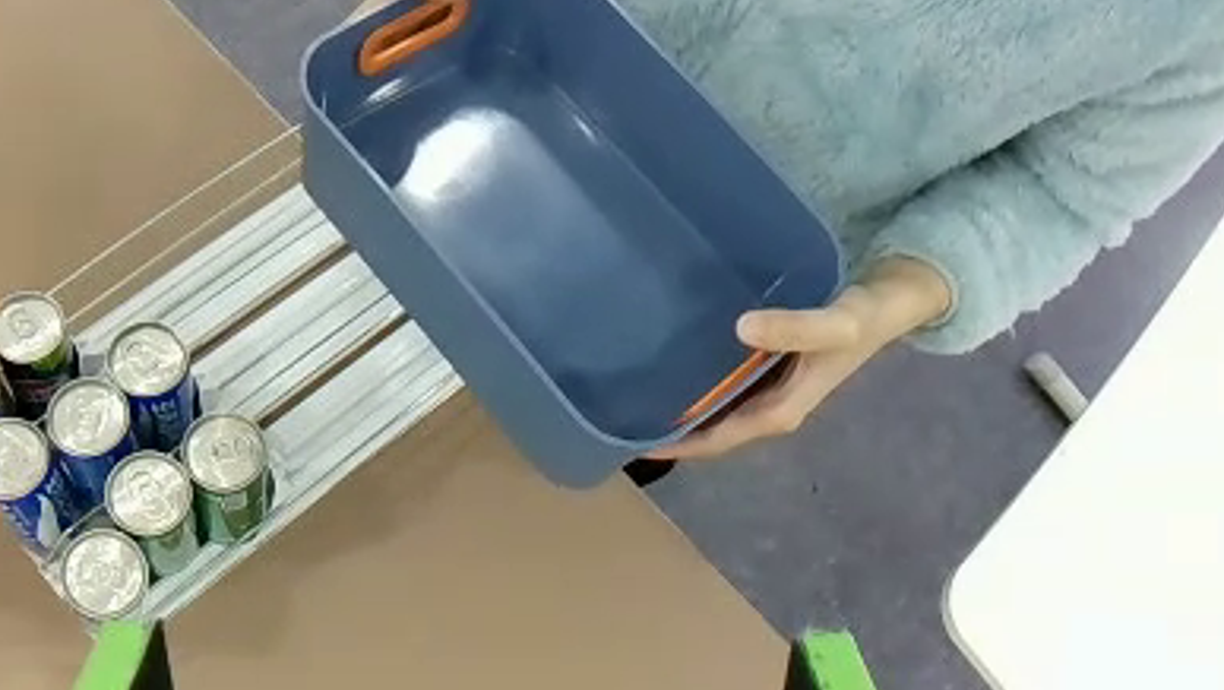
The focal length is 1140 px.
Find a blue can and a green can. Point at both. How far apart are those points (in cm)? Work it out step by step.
Blue can: at (90, 435), depth ≈ 66.0 cm
Green can: at (222, 451), depth ≈ 67.1 cm
Offset in the image plane ≈ 8.1 cm
Depth offset = 67.1 - 66.0 = 1.1 cm
Total distance = √(offset in the image plane² + depth offset²) = √(8.1² + 1.1²) = 8.2 cm
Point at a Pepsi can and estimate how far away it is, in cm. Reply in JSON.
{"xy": [11, 466], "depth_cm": 64.4}
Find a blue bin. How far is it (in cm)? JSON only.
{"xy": [539, 185], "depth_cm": 70.3}
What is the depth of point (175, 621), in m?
0.76
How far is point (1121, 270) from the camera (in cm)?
218.6
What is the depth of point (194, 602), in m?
0.77
